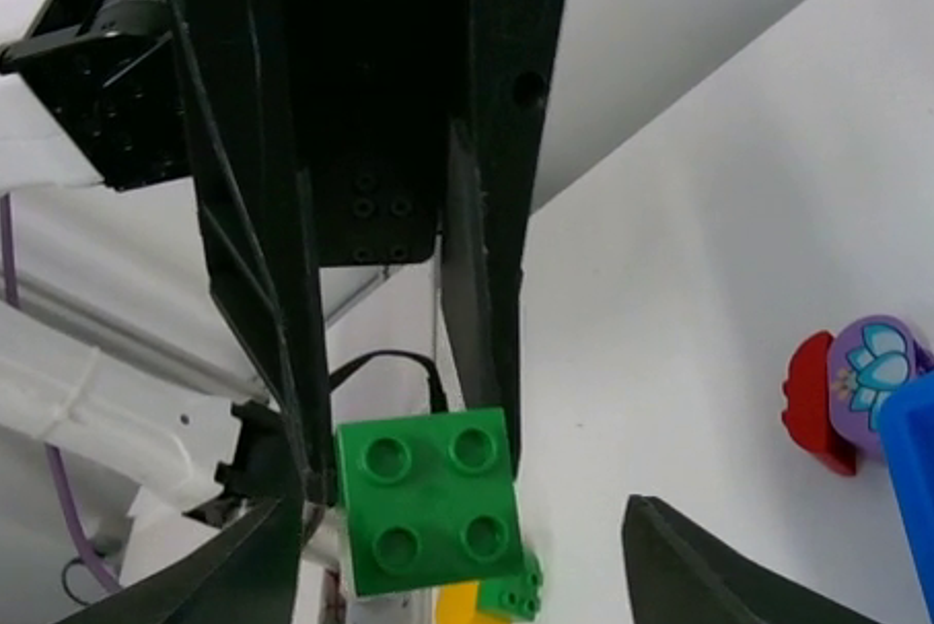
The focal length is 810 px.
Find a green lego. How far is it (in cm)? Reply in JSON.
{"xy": [426, 480], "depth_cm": 14.7}
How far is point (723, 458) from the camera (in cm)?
43.3
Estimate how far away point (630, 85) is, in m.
0.693
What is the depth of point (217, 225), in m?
0.190
